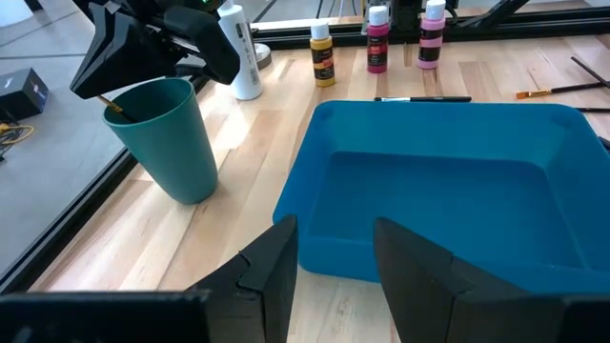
What planar move lines the claw up with the tall white bottle @ 246,85, no forward motion (mm)? Roughly is fine. Digits only. Positive means right and up.
Answer: (-110, +20)
How distant is the dark teal cup @ 166,141 from the gripper fingertips (mm)? Roughly is fine. Digits only.
Answer: 238
How far does the arm still need to advance before the fingertips are even with the tall white bottle @ 246,85 (mm)? Roughly is fine. Digits only.
Answer: 416
